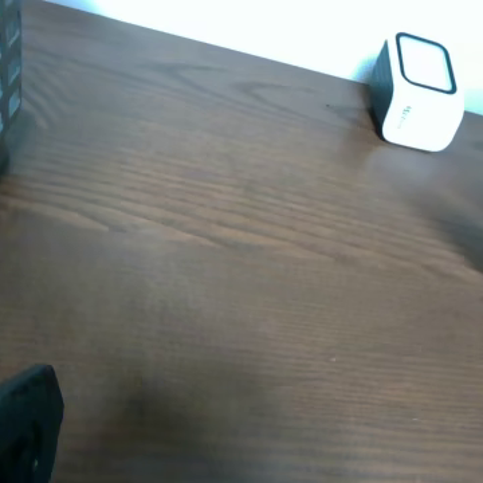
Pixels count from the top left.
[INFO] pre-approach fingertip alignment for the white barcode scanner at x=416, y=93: 12.6 cm to the right, 1.2 cm up.
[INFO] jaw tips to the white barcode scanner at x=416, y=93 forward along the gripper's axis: 40.8 cm.
